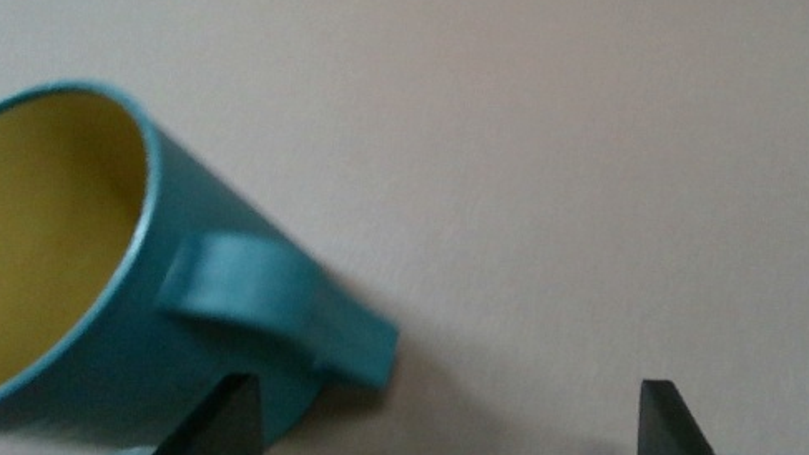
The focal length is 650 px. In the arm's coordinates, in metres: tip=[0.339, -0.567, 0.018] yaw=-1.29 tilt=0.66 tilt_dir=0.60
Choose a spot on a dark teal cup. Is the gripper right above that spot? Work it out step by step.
Dark teal cup: pixel (123, 281)
Spot straight below the gripper: (477, 430)
Offset right in the picture: about -0.046 m
Offset up in the picture: about 0.015 m
Picture right, in the arm's axes = (cos(yaw), sin(yaw)) = (cos(-1.29), sin(-1.29)) = (0.277, -0.961)
Picture up, in the arm's axes = (-sin(yaw), cos(yaw)) = (0.961, 0.277)
Move = offset right * picture right + offset up * picture up = -0.046 * (0.277, -0.961) + 0.015 * (0.961, 0.277) = (0.002, 0.048) m
Target = tip + move = (0.339, -0.567) + (0.002, 0.048) = (0.341, -0.519) m
Distance to move = sqrt(0.002^2 + 0.048^2) = 0.048 m
Lined up (within 0.02 m)? 0.048 >= 0.02, so no
